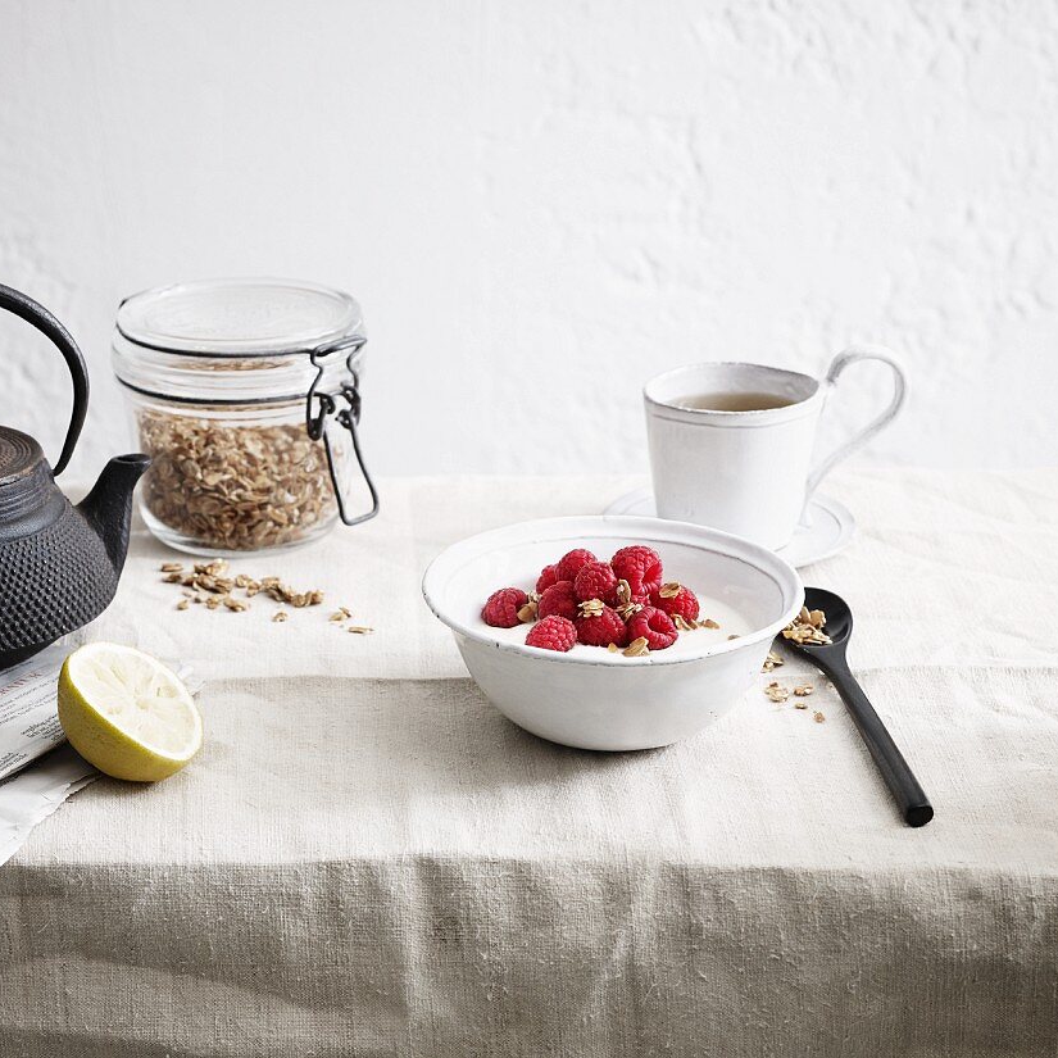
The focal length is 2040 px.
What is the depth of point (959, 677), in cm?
88.1
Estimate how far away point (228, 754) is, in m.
0.835
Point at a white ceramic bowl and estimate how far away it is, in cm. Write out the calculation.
Location: (598, 673)
Opposite edges: (443, 622), (791, 620)
Apparent size = √((791 - 443)² + (622 - 620)²) = 348 px
Physical size ≈ 13.9 cm
Depth = focal length · physical size / apparent size = 2040 · 13.9 / 348 = 81.5 cm
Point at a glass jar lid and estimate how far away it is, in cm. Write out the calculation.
Location: (237, 341)
Opposite edges: (113, 344), (364, 336)
Apparent size = √((364 - 113)² + (344 - 336)²) = 251 px
Physical size ≈ 12.5 cm
Depth = focal length · physical size / apparent size = 2040 · 12.5 / 251 = 101.6 cm
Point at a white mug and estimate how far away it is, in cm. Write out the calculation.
Location: (748, 441)
Opposite edges: (652, 478), (903, 385)
Apparent size = √((903 - 652)² + (478 - 385)²) = 268 px
Physical size ≈ 12.8 cm
Depth = focal length · physical size / apparent size = 2040 · 12.8 / 268 = 97.4 cm
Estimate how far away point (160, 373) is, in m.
1.007
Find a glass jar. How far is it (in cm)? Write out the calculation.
Location: (243, 409)
Opposite edges: (223, 280), (266, 550)
Apparent size = √((266 - 223)² + (550 - 280)²) = 273 px
Physical size ≈ 13.6 cm
Depth = focal length · physical size / apparent size = 2040 · 13.6 / 273 = 101.6 cm
